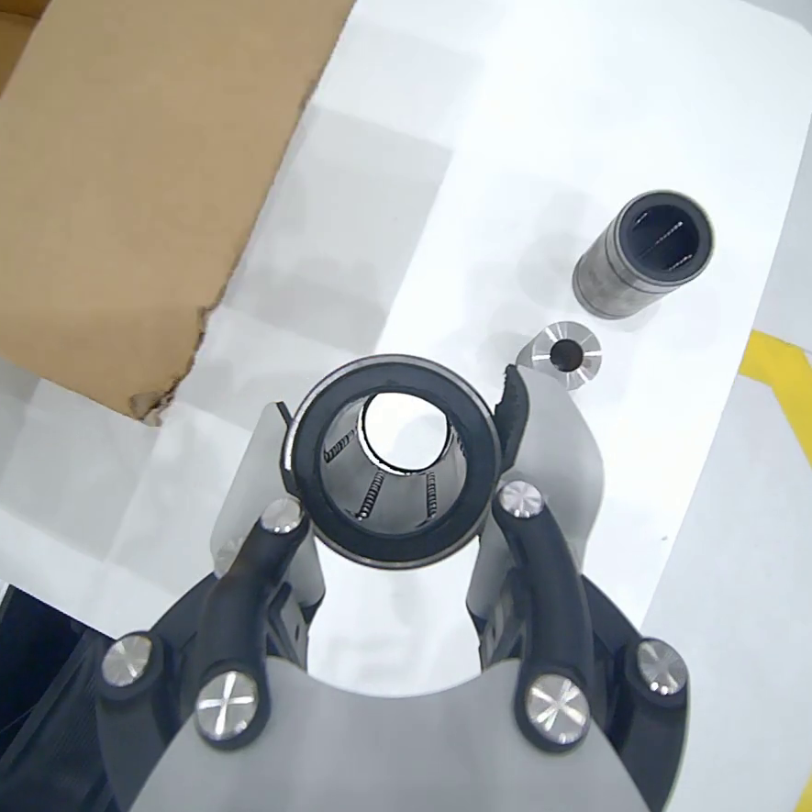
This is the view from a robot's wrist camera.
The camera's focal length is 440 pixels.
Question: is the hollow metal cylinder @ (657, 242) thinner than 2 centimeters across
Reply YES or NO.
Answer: NO

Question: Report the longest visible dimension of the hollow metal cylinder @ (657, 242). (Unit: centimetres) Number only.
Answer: 8

